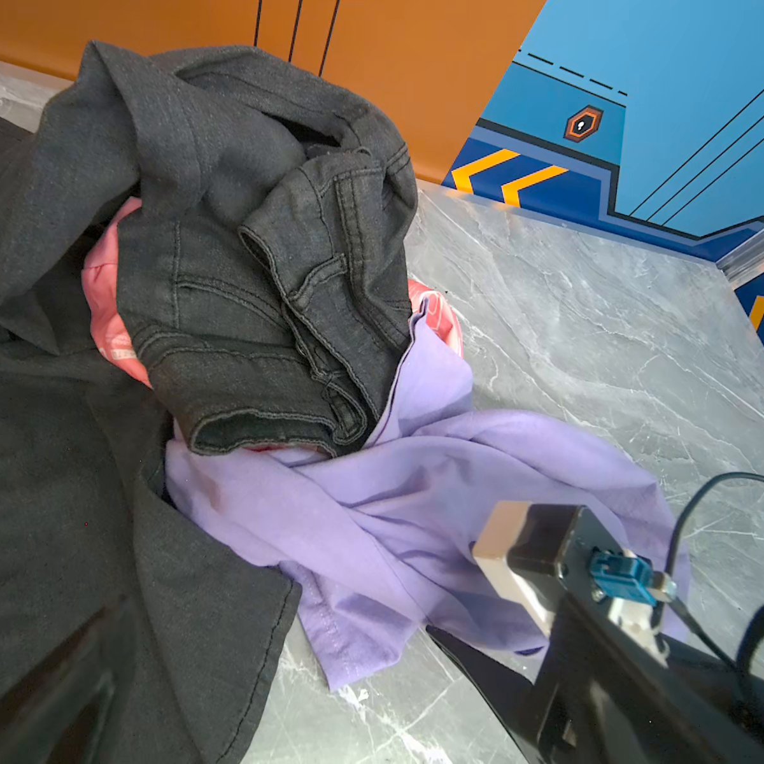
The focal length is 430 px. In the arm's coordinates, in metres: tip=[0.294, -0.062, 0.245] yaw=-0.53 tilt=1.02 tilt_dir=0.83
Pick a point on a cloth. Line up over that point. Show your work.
Cloth: at (388, 503)
Going straight down, the gripper lands at: (240, 632)
Error right in the picture: about 0.076 m
Error up in the picture: about 0.066 m
Picture right, in the arm's axes = (cos(yaw), sin(yaw)) = (cos(-0.53), sin(-0.53)) = (0.863, -0.506)
Picture up, in the arm's axes = (-sin(yaw), cos(yaw)) = (0.506, 0.863)
Move = error right * picture right + error up * picture up = 0.076 * (0.863, -0.506) + 0.066 * (0.506, 0.863) = (0.099, 0.019) m
New position = tip + move = (0.294, -0.062) + (0.099, 0.019) = (0.393, -0.043) m
Distance to move = sqrt(0.099^2 + 0.019^2) = 0.101 m
Lined up before moving (within 0.02 m)? 0.101 >= 0.02, so no
